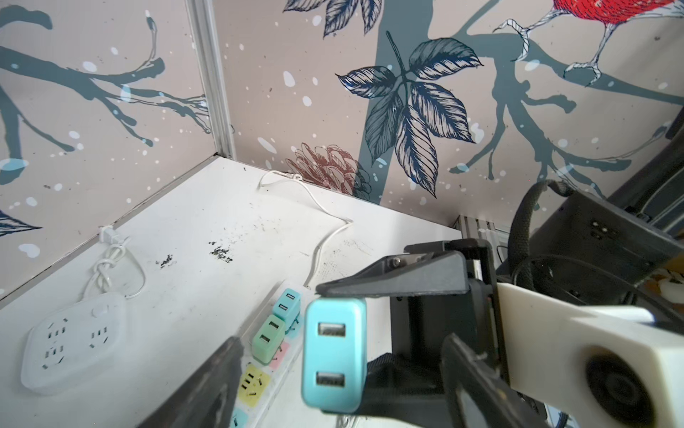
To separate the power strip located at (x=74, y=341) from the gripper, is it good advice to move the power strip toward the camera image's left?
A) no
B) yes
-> B
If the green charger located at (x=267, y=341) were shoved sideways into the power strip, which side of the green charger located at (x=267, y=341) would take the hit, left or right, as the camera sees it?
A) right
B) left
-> B
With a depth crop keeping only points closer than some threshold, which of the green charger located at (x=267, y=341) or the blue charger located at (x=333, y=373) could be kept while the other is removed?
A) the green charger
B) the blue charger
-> B
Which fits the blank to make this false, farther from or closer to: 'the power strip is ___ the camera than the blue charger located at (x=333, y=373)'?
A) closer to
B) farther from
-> A
